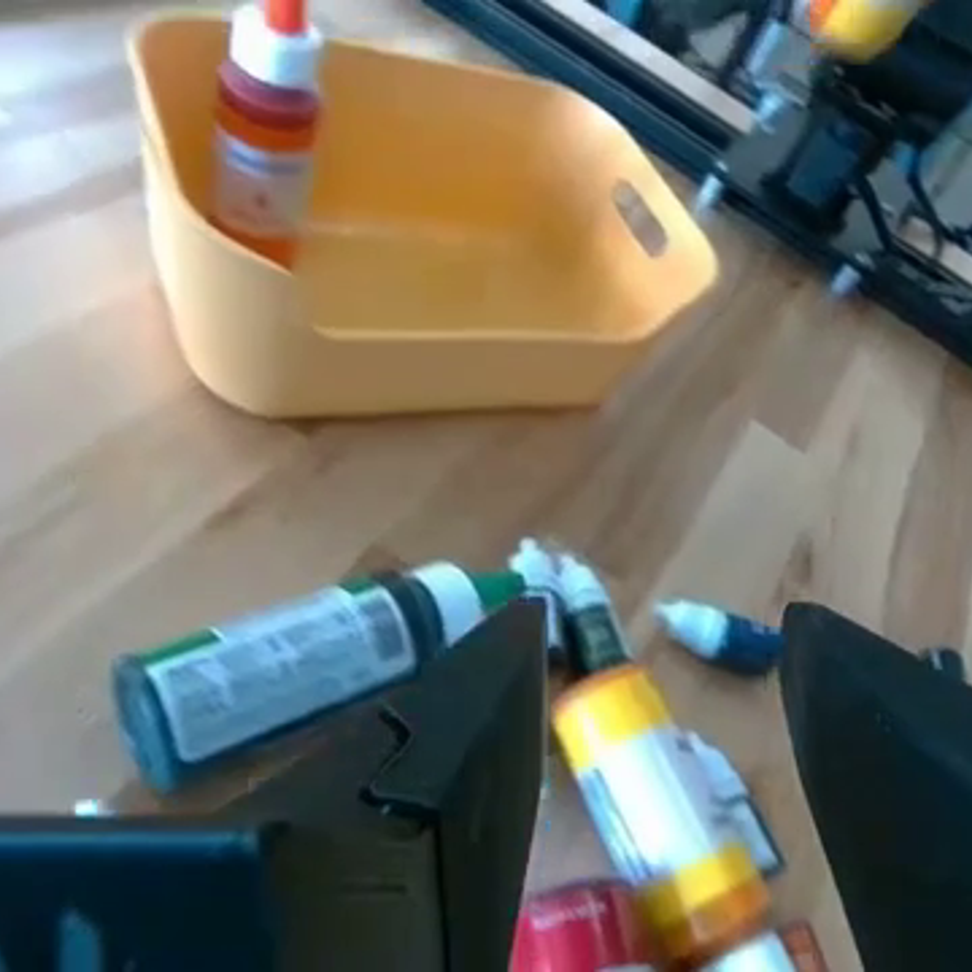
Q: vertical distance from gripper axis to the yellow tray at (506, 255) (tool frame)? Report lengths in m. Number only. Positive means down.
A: -0.018
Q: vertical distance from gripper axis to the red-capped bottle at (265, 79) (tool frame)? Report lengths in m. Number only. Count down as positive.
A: -0.087
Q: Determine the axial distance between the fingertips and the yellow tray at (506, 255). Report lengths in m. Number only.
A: 0.360
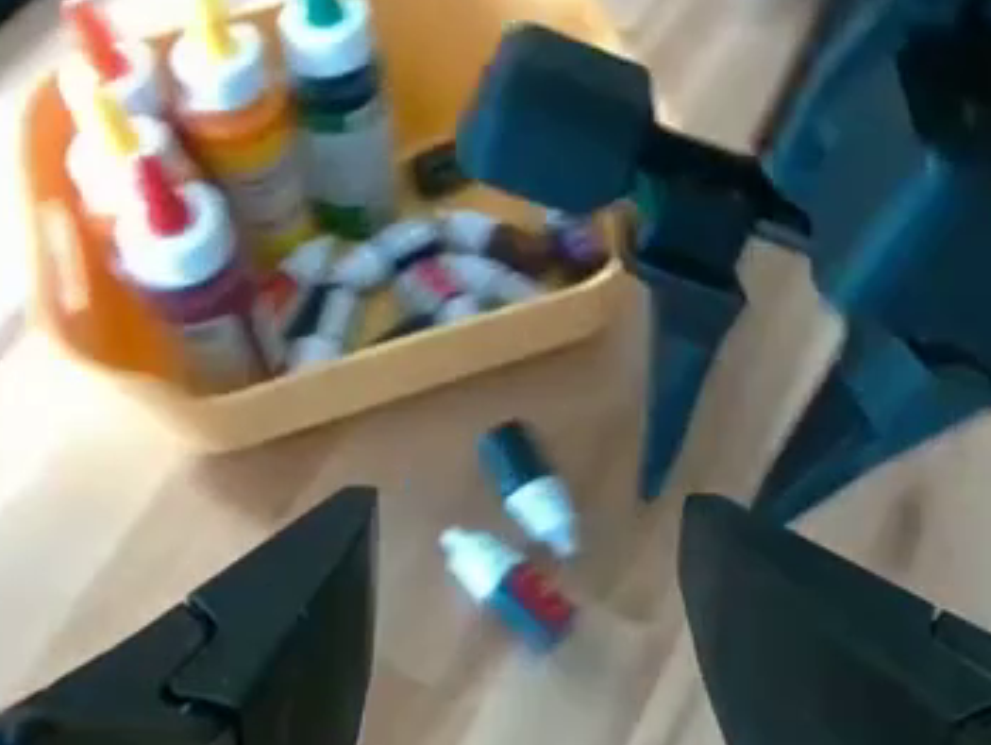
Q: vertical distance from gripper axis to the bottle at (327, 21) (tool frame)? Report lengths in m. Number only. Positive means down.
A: -0.063
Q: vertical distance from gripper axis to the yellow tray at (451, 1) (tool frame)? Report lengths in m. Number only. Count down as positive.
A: -0.072
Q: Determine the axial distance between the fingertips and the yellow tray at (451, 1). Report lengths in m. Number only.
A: 0.291
